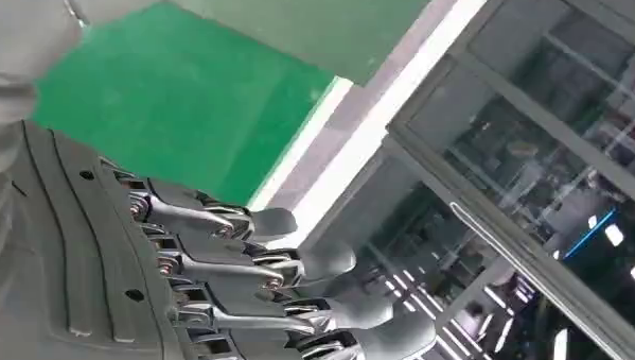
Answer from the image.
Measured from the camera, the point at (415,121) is 2.583 m away.
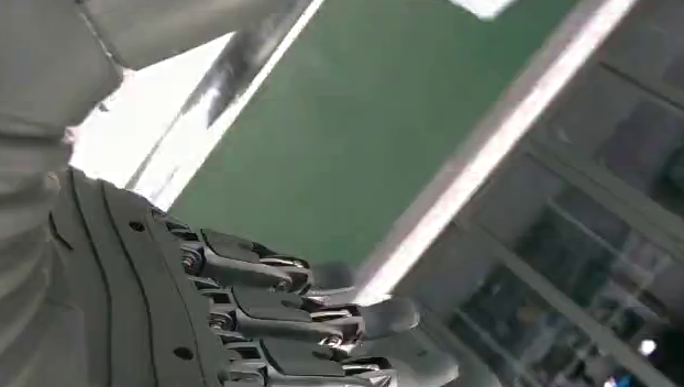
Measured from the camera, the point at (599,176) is 2.342 m away.
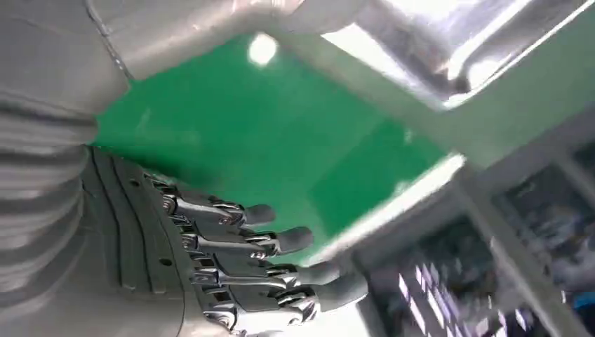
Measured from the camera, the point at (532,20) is 0.140 m away.
